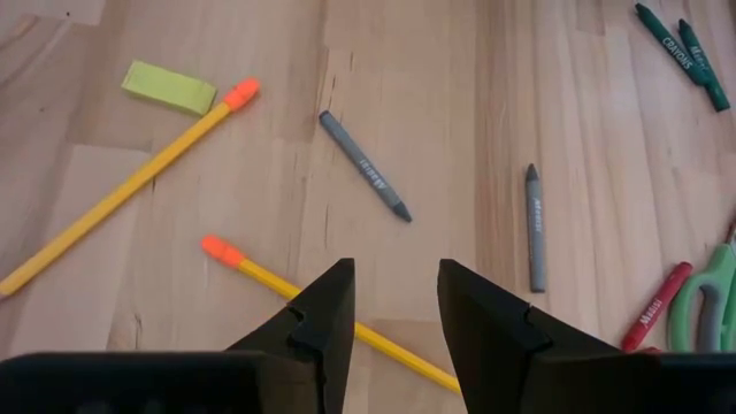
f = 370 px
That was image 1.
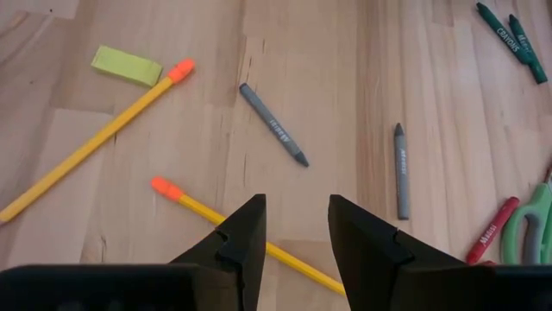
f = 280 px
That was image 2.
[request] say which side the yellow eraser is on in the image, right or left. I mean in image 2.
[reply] Left.
